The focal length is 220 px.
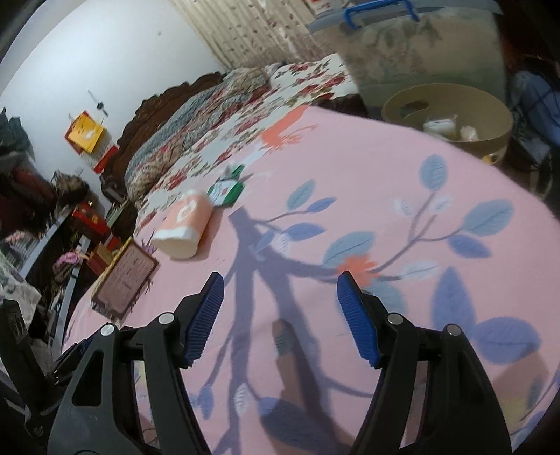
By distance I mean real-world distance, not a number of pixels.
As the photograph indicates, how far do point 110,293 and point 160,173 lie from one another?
1193 millimetres

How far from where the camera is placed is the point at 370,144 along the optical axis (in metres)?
0.218

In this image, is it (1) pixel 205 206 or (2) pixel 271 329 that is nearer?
(2) pixel 271 329

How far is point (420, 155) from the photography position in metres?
0.165

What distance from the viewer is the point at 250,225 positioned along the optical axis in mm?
233

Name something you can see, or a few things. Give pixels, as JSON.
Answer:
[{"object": "tan round bin", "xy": [452, 119]}]

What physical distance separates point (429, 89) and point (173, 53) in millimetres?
2532

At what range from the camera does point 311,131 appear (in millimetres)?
327

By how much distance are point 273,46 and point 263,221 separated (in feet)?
5.531

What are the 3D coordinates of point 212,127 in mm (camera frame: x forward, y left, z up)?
(1302, 444, 651)

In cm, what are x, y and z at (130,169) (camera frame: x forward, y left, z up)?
(156.7, 133.3, 49.6)

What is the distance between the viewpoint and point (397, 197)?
156 millimetres

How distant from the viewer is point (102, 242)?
1.549m

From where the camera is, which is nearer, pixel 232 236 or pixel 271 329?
pixel 271 329

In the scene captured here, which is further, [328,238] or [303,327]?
[328,238]

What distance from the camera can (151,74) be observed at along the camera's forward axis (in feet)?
5.172

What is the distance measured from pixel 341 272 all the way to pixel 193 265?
0.570ft

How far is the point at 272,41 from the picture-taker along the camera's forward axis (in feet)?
3.889
